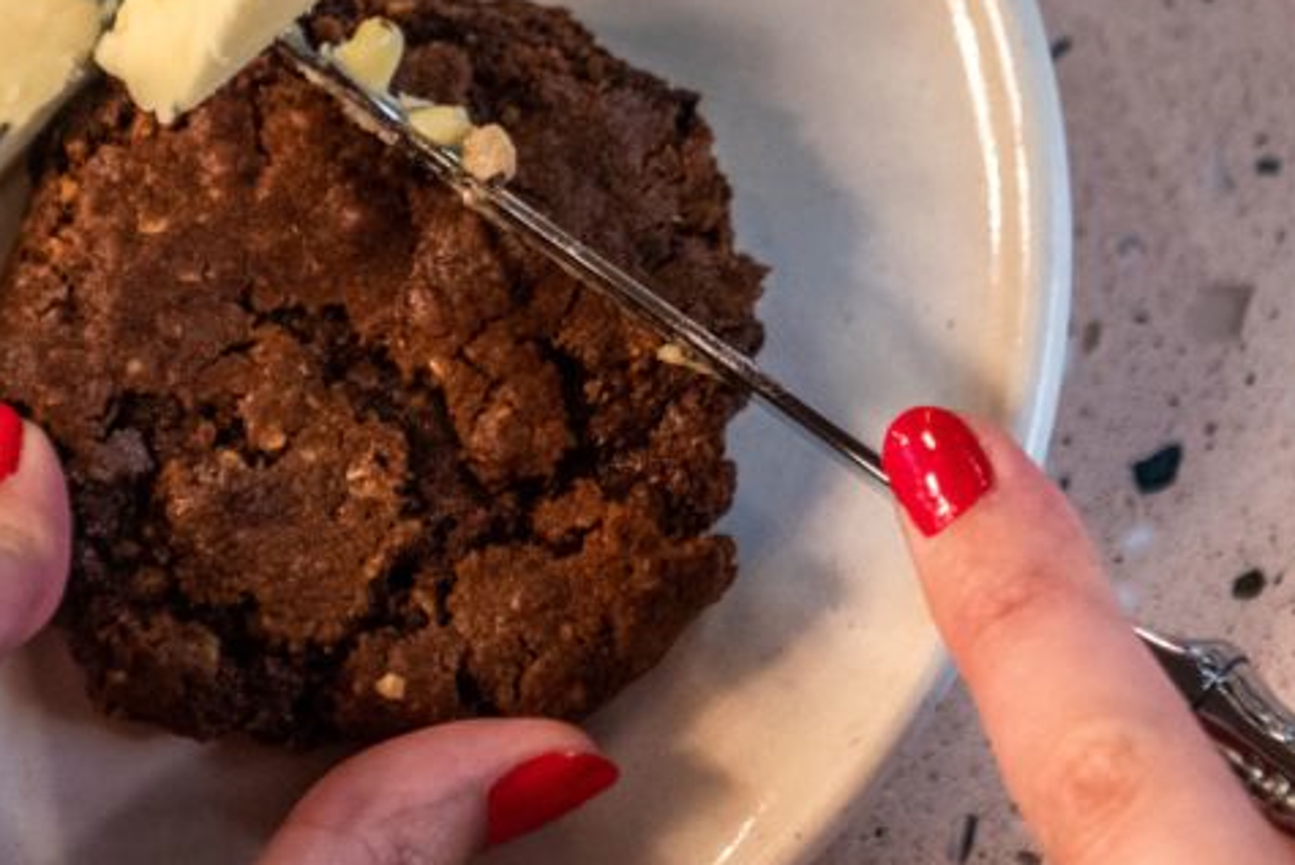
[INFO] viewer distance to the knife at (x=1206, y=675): 11 in.
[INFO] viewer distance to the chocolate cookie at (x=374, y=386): 12 in.
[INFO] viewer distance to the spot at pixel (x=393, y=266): 12 in.
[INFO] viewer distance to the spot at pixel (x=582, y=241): 12 in.
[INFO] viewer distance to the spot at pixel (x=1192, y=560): 14 in.
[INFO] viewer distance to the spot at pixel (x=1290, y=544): 14 in.
